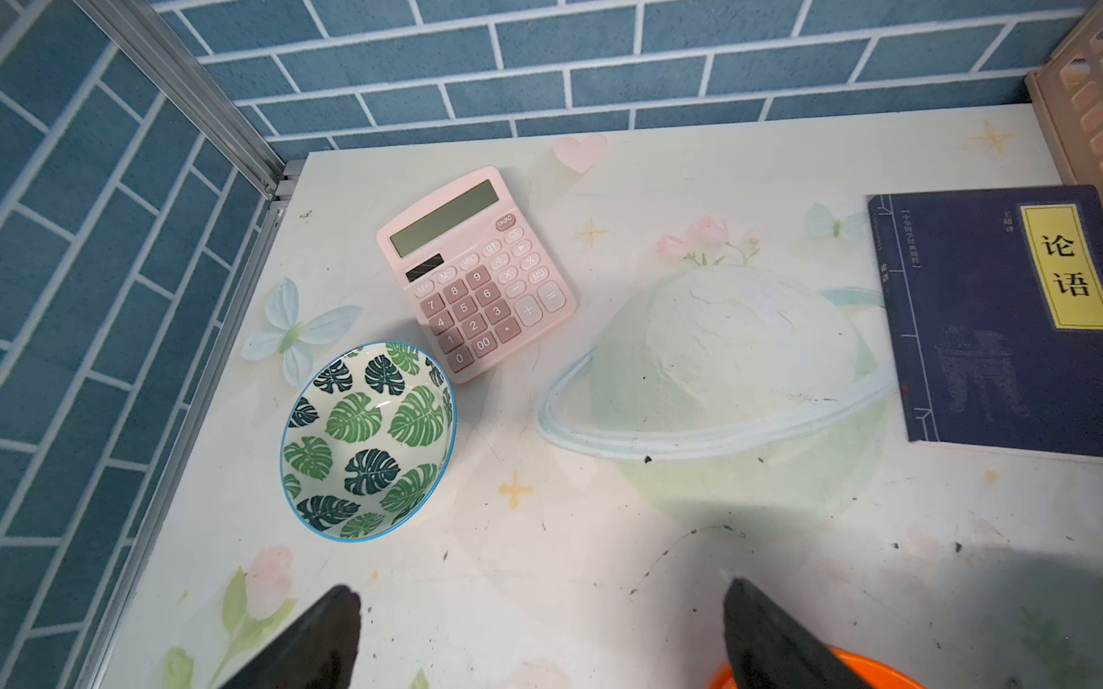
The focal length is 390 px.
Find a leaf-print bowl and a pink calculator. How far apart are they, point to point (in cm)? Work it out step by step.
Leaf-print bowl: at (369, 434), depth: about 29.7 cm
Pink calculator: at (484, 285), depth: about 31.4 cm
Gap across the image: about 13.9 cm
Depth gap = 31.4 - 29.7 = 1.7 cm
Straight-line distance = sqrt(gap across the image^2 + depth gap^2) = sqrt(13.9^2 + 1.7^2) = 14.0 cm
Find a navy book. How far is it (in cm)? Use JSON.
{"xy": [990, 266], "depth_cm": 27.1}
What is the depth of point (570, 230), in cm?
34.4
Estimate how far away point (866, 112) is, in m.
0.359
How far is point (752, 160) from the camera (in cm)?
34.3
